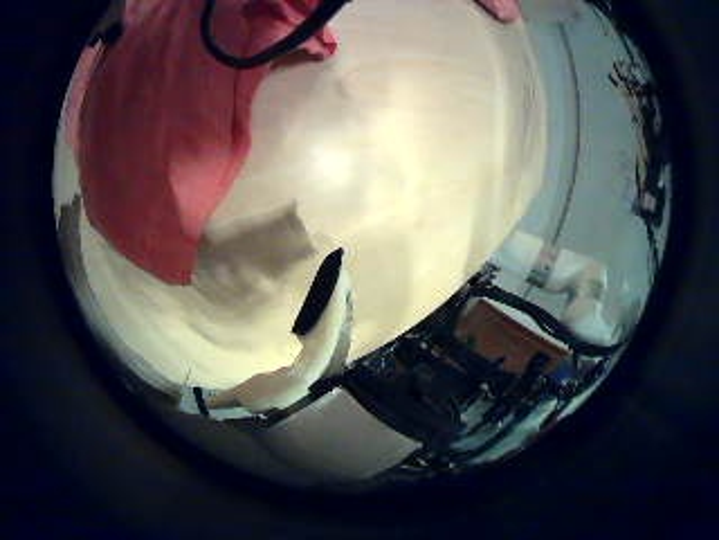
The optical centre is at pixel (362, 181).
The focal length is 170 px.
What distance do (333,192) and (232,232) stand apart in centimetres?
4.8

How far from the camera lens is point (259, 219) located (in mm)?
63

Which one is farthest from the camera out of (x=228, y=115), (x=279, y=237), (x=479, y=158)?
(x=479, y=158)

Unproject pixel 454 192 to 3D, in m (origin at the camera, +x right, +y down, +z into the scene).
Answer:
(0.072, 0.008, 0.123)

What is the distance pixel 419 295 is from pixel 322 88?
0.589 feet

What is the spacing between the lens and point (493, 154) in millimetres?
146

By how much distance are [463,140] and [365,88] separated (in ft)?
0.29

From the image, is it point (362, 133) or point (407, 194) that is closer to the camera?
point (362, 133)

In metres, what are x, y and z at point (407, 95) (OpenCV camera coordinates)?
(0.024, -0.046, 0.083)

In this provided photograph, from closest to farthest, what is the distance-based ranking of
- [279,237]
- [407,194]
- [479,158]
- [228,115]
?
[228,115]
[279,237]
[407,194]
[479,158]

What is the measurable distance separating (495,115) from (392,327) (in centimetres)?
23.6

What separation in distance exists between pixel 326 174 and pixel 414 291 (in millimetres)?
133

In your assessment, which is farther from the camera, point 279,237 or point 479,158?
point 479,158

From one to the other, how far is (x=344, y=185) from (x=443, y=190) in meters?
0.08

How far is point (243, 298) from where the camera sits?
2.54 inches

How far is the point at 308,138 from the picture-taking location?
0.216ft

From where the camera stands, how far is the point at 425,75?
8.6 cm

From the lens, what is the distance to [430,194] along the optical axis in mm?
108

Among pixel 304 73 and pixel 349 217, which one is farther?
pixel 349 217

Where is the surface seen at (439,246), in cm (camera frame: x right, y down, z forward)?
(6.5, 5.4, 13.1)

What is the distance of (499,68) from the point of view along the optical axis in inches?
5.13

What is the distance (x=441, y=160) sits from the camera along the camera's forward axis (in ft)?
0.35

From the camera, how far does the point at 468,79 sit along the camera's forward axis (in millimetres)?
105
